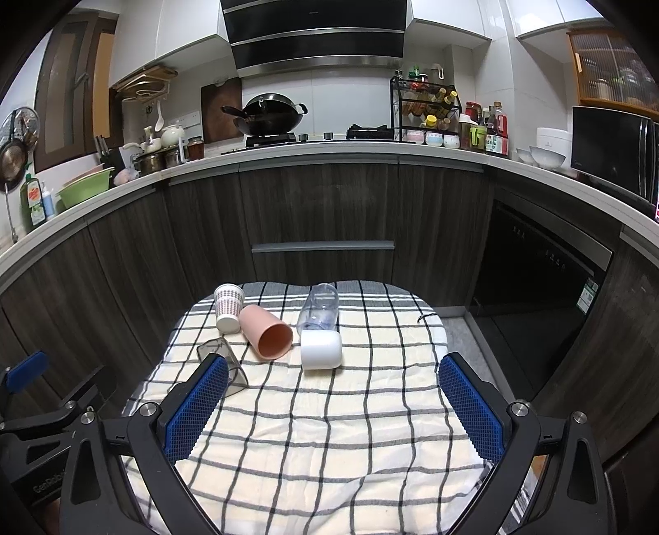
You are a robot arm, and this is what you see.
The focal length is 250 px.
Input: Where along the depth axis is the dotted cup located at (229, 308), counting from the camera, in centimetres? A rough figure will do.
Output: approximately 50 centimetres
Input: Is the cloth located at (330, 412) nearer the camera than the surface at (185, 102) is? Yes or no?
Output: yes
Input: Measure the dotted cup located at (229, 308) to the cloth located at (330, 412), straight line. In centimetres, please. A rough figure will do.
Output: approximately 29 centimetres
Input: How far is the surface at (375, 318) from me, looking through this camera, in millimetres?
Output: approximately 536 millimetres
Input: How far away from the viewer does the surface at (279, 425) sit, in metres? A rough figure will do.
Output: approximately 0.33 metres
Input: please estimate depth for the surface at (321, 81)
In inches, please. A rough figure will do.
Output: approximately 44 inches
